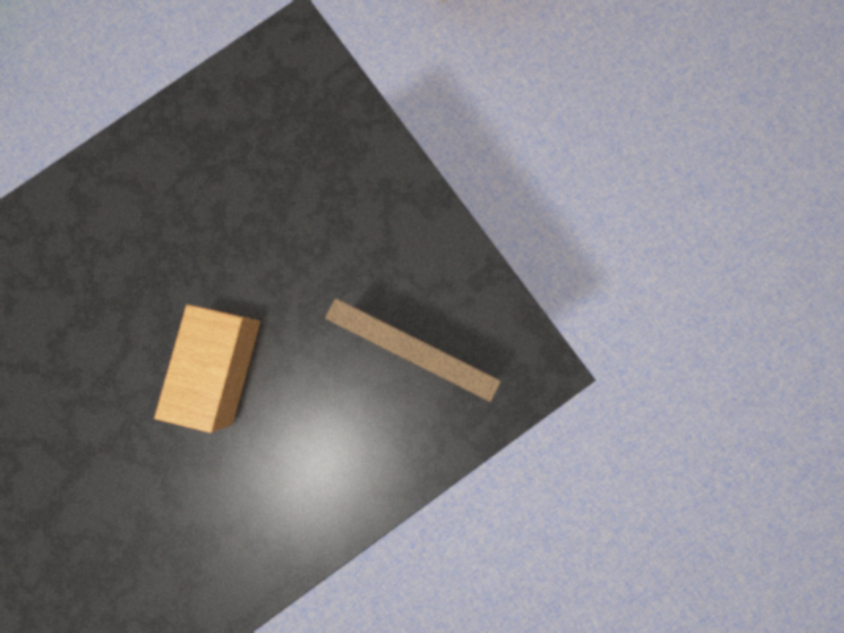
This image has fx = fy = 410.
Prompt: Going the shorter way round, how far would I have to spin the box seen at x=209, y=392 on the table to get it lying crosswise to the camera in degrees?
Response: around 77°

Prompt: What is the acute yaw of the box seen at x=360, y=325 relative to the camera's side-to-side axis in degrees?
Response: around 27°

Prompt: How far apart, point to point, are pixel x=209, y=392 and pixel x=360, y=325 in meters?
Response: around 0.201 m

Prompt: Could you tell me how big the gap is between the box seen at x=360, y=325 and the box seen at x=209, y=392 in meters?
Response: around 0.109 m

